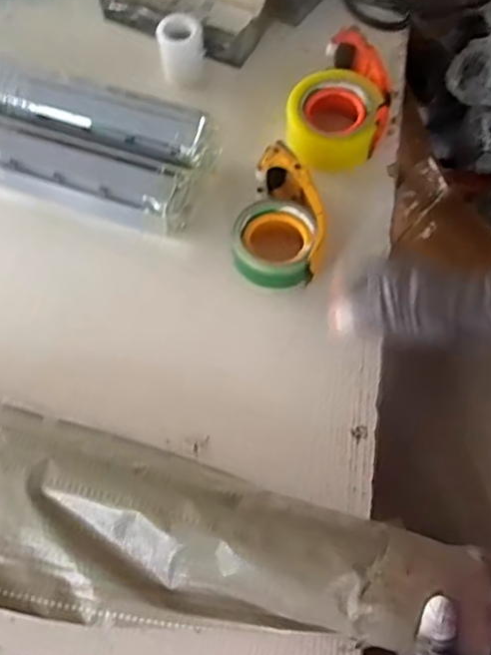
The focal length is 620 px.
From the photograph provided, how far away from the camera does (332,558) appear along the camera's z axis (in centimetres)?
48.5

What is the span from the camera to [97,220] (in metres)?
0.691

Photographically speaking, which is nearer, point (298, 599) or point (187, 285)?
point (298, 599)

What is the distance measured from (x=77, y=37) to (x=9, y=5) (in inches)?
4.25

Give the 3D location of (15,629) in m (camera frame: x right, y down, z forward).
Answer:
(-0.197, 0.258, 0.521)

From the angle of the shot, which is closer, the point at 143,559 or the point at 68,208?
the point at 143,559

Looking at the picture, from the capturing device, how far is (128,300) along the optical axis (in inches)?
26.94

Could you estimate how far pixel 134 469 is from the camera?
0.520 meters

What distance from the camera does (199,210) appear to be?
68.6 centimetres

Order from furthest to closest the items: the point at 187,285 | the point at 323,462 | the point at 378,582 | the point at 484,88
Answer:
the point at 484,88
the point at 187,285
the point at 323,462
the point at 378,582

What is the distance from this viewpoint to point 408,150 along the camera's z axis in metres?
1.161

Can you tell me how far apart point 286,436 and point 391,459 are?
3.201ft

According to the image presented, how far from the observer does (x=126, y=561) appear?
0.503 meters

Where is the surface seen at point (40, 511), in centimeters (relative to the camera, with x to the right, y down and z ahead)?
(-17.0, 15.3, 50.7)

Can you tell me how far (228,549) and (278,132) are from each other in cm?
56.8

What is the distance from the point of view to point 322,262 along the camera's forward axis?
2.153 ft

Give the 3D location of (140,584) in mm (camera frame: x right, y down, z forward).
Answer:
(-86, 209, 499)

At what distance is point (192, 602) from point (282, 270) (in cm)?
32.0

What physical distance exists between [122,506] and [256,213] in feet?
1.092

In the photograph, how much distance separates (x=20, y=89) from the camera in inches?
28.01

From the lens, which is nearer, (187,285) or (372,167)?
(187,285)

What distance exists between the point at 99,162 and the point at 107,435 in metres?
0.293

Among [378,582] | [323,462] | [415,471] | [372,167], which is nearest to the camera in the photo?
[378,582]
